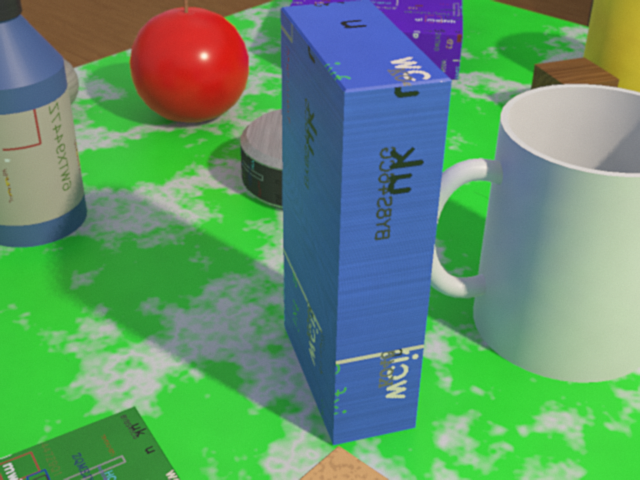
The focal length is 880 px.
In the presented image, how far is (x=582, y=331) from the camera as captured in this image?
401 mm

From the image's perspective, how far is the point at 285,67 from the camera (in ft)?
1.191

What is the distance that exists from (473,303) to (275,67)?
334 mm

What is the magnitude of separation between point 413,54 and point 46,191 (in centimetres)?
25.9

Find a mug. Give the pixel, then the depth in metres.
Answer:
(559, 234), 0.379 metres

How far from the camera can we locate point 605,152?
1.457 feet

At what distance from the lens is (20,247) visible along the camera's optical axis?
504 millimetres

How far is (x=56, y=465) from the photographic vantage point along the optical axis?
34.5 cm

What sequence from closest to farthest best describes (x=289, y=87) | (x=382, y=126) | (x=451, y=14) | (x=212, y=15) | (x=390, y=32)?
(x=382, y=126)
(x=390, y=32)
(x=289, y=87)
(x=212, y=15)
(x=451, y=14)

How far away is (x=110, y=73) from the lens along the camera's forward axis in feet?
2.331

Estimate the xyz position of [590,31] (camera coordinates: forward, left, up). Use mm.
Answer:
(662, -203, 156)

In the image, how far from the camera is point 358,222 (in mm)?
320

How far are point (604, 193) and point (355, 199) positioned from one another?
0.114 m

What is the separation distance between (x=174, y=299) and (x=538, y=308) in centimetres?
18.8

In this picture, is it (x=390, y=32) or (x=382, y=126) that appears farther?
(x=390, y=32)

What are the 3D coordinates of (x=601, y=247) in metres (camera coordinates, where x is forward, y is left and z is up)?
(0.375, -0.120, -0.003)

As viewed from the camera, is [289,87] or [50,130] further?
[50,130]

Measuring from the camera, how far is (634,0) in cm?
61.7
